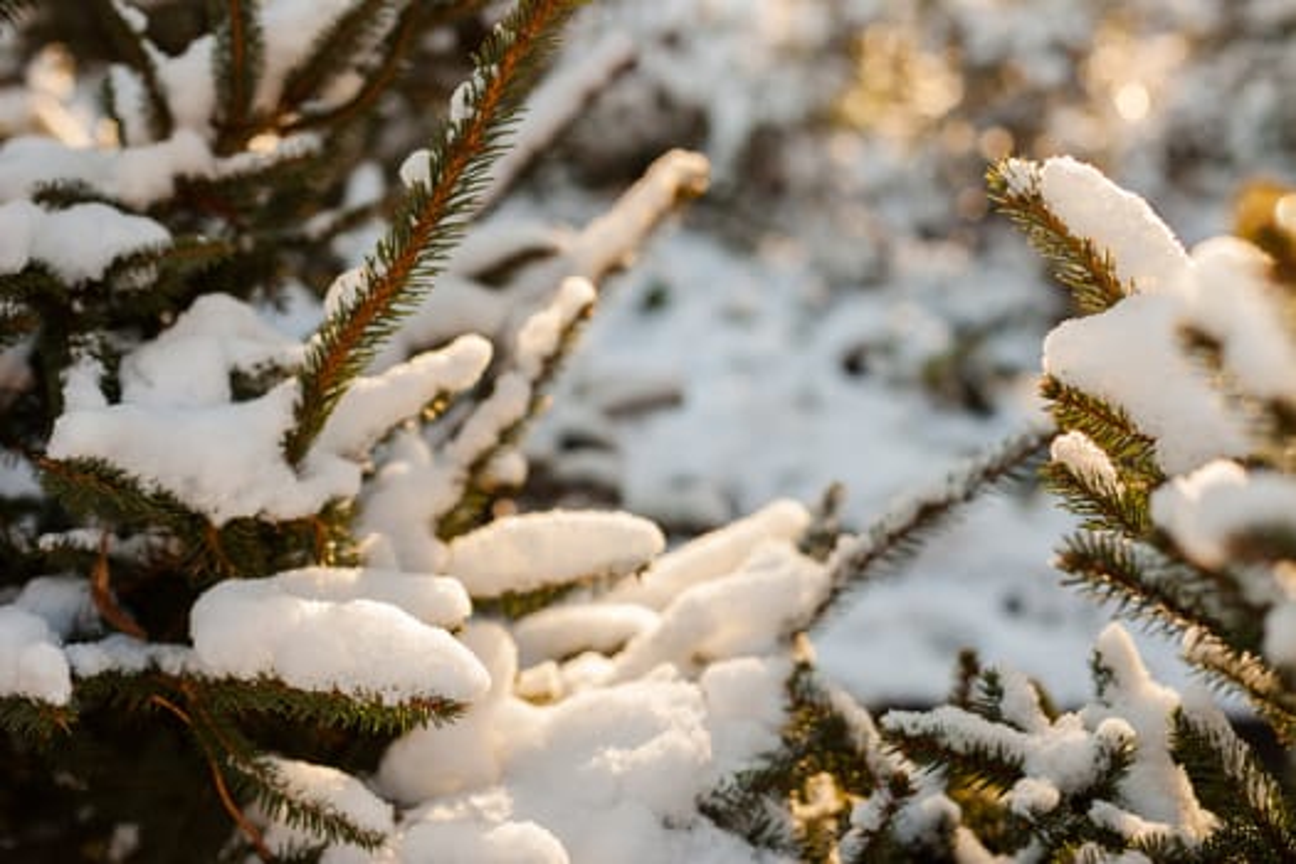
Is the fir branch seen at (322, 707) more distant from the camera than 10 inches?
(a) No (b) Yes
b

Depth reading at the snow crust seen at (317, 648)?
(a) 4.5 inches (b) 12.7 inches (c) 7.6 inches (d) 21.3 inches
d

Which has the larger distance to the camera, the spot at pixel (238, 191) or the clump of snow seen at (208, 455)?
(a) the clump of snow seen at (208, 455) (b) the spot at pixel (238, 191)
b

I want to know how far the spot at pixel (786, 652) is from the camera.
(a) 13.3 inches (b) 53.4 inches (c) 26.7 inches
c

Seen from the camera, which is farther off, the spot at pixel (262, 107) or the spot at pixel (512, 53)?
(a) the spot at pixel (512, 53) (b) the spot at pixel (262, 107)
b

